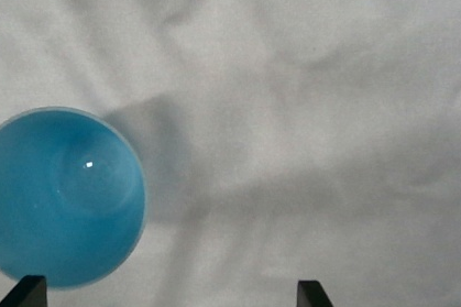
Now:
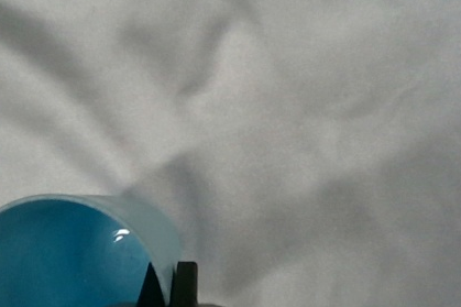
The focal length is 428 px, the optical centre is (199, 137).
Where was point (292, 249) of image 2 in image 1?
[241, 175]
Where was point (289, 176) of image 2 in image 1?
[251, 112]
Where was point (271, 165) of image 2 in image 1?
[236, 99]
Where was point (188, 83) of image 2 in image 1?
[175, 11]
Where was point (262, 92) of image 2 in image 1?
[240, 33]
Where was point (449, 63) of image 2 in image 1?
[409, 36]
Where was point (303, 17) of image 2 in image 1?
out of view
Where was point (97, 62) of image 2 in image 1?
out of view
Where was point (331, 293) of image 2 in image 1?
[268, 218]
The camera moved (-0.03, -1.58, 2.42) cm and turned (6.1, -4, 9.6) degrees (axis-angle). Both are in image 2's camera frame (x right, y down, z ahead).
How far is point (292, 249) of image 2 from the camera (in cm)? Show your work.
Same point in image 1: (241, 175)
Lens distortion: small
Corrected for the turn = (241, 175) rotated by (-6.1, 4, -9.6) degrees = (282, 212)
Parallax in y = 212 − 249 = -37 px
Pixels from centre = 212 − 137 = 75 px
Depth = (focal length × move down − pixels from centre × move ahead) / parallax = (428 × (-1.58) − 75 × 2.42) / (-37) = (-676.24 − 181.5) / (-37) = -857.74 / (-37) = 23.2 cm
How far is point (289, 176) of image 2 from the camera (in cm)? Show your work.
Same point in image 1: (251, 112)
Lens distortion: small
Corrected for the turn = (251, 112) rotated by (-6.1, 4, -9.6) degrees = (280, 146)
Parallax in y = 146 − 176 = -30 px
Pixels from centre = 146 − 137 = 9 px
Depth = (focal length × move down − pixels from centre × move ahead) / parallax = (428 × (-1.58) − 9 × 2.42) / (-30) = (-676.24 − 21.78) / (-30) = -698.02 / (-30) = 23.3 cm
